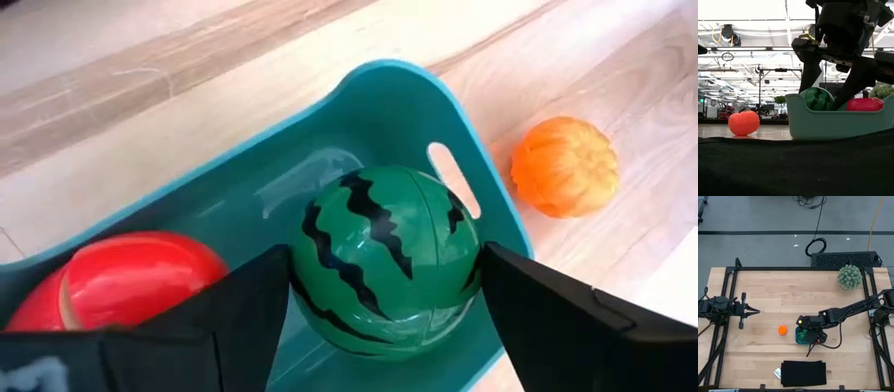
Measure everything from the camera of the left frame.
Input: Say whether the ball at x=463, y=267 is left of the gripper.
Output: No
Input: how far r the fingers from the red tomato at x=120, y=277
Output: 6.9 cm
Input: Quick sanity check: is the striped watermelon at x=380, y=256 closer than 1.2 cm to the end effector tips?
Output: No
